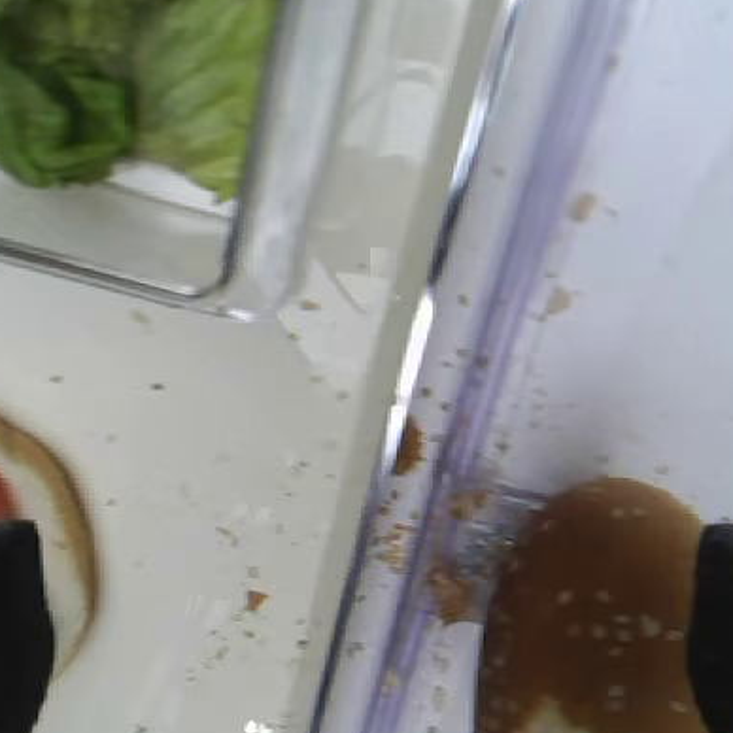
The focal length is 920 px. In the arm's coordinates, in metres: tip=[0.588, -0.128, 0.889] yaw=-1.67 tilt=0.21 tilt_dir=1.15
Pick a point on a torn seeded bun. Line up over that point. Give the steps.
Torn seeded bun: at (590, 732)
Going straight down, the gripper lands at: (461, 335)
Gap right in the picture ≈ 0.032 m
Gap up in the picture ≈ -0.050 m
Picture right, in the arm's axes = (cos(yaw), sin(yaw)) = (cos(-1.67), sin(-1.67)) = (-0.099, -0.995)
Picture up, in the arm's axes = (-sin(yaw), cos(yaw)) = (0.995, -0.099)
Move = gap right · picture right + gap up · picture up = 0.032 · (-0.099, -0.995) + (-0.050) · (0.995, -0.099) = (-0.053, -0.027) m
New position = tip + move = (0.588, -0.128) + (-0.053, -0.027) = (0.535, -0.155) m
Length of the move = √((-0.053)² + (-0.027)²) = 0.059 m
Lined up before moving (within 0.02 m)? 0.059 ≥ 0.02, so no
